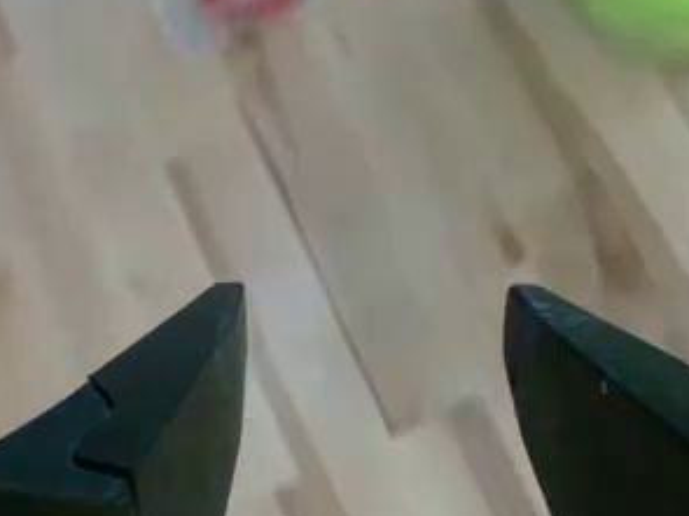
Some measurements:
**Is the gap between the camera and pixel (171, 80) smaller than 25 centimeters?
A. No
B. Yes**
A. No

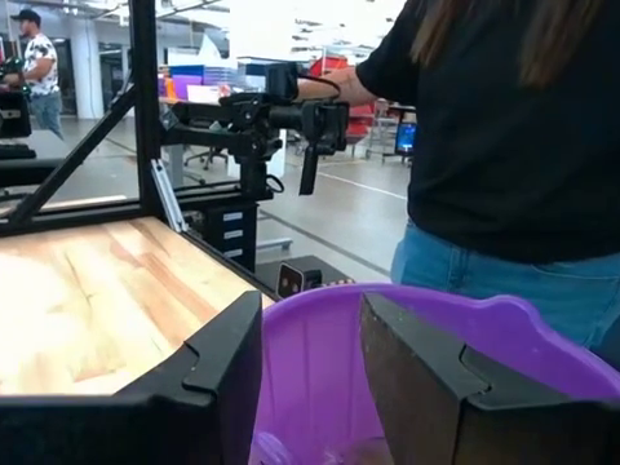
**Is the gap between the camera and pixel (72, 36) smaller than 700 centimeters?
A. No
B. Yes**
B. Yes

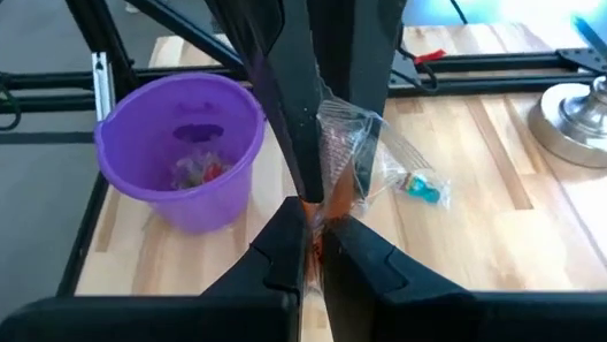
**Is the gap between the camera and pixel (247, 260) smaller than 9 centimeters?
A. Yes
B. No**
A. Yes

